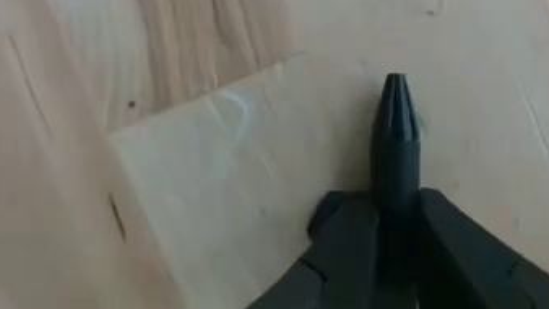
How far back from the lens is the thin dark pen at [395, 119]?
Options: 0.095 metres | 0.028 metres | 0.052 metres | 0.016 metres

0.095 metres

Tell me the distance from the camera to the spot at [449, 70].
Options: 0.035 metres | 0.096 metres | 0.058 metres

0.096 metres

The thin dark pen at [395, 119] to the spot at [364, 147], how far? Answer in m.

0.008 metres

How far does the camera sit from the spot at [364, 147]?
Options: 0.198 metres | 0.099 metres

0.099 metres

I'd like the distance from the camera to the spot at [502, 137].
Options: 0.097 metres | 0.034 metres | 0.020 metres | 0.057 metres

0.097 metres

